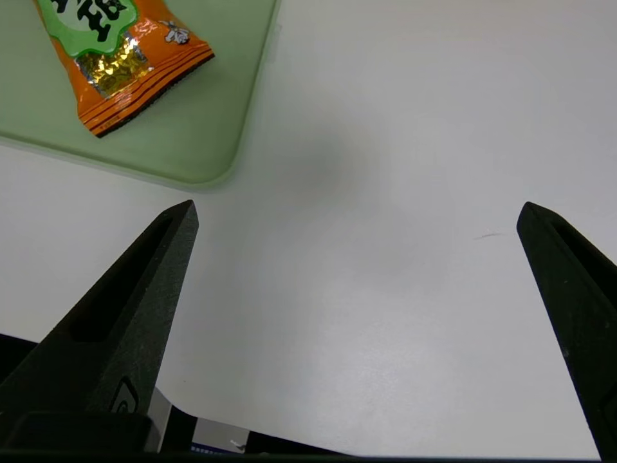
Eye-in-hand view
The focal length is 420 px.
[request] i need the depth for the surface at column 406, row 47
[reply] Approx. 32.5 cm.
[request] quick q: the tray at pixel column 195, row 161 under 10 cm from the cam?
[reply] Nope.
[request] For this image, determine the depth of the surface at column 349, row 150.
[reply] Approx. 32.3 cm.
